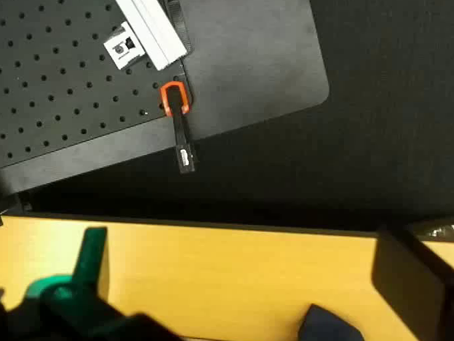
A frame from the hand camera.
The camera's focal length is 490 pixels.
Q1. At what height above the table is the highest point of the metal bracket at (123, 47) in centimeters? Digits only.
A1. 10.0

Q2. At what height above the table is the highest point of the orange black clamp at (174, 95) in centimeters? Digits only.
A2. 11.6

